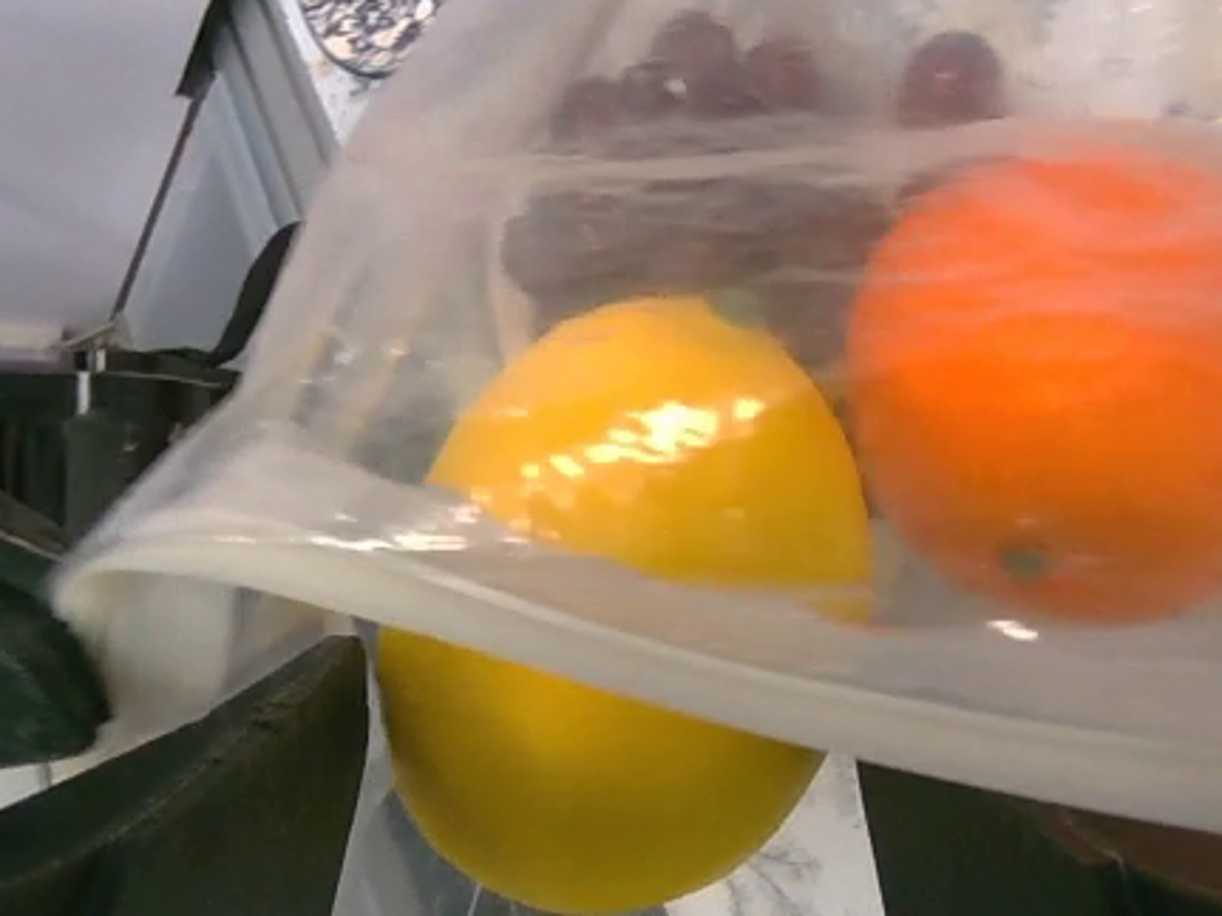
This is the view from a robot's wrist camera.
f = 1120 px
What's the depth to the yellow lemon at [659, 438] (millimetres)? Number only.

122

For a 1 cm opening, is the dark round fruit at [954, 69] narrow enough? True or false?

False.

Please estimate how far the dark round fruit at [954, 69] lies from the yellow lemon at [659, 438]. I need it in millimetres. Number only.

166

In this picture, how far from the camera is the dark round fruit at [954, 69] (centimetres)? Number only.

24.3

